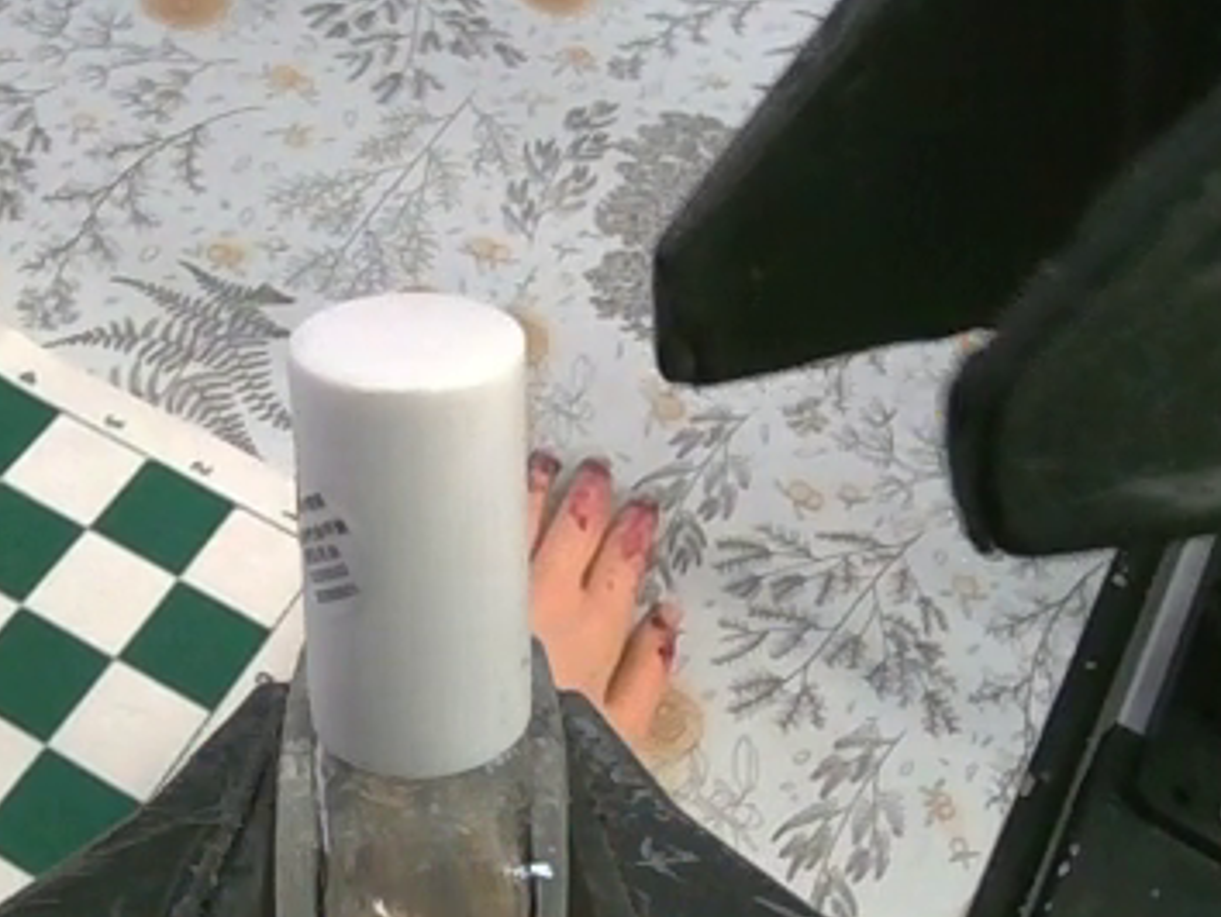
(1) Camera-to-bottle at (422, 770) range in cm? Format: JSON
Solution: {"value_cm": 10.3}
(2) How wide must the gripper open to fit around the white cap at (401, 363) in cm? Format: JSON
Solution: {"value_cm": 1.4}
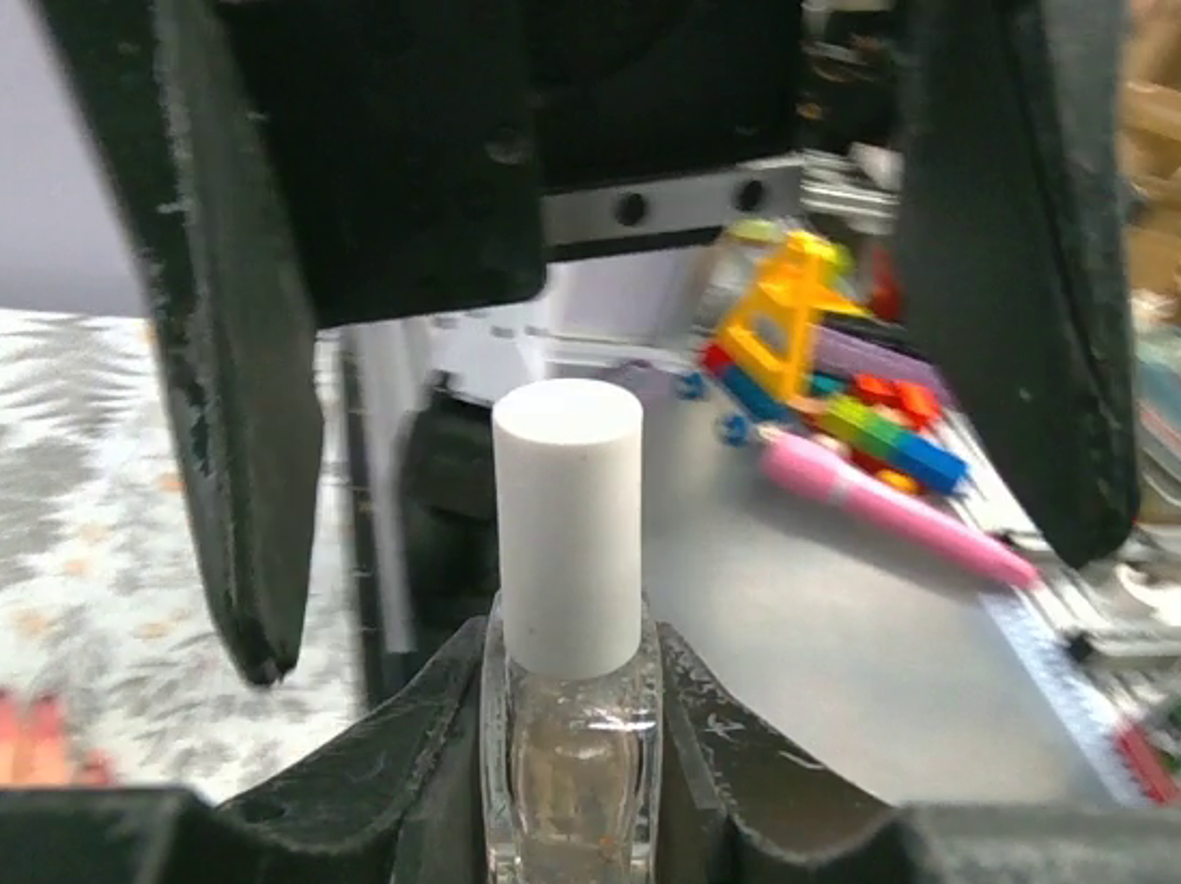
(3) Camera-to-bottle at (571, 667) range in cm? Format: JSON
Solution: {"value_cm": 10.3}
